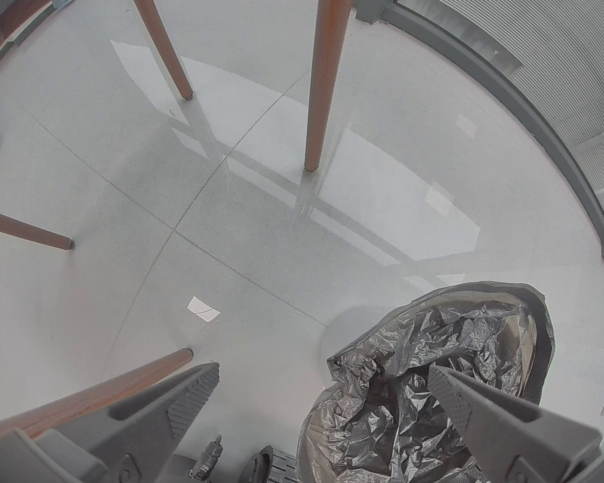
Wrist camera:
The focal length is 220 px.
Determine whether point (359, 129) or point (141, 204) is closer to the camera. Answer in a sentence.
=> Looking at point (359, 129) and point (141, 204), the camera sits closer to point (141, 204).
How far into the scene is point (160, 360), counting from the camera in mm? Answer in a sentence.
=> The estimated depth of point (160, 360) from the camera is 263 mm.
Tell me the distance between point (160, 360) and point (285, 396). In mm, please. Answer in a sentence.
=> Going straight from point (160, 360) to point (285, 396) covers 228 mm.
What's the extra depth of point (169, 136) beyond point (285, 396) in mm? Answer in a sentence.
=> Subtracting the depth of point (285, 396) from that of point (169, 136) gives 76 mm.
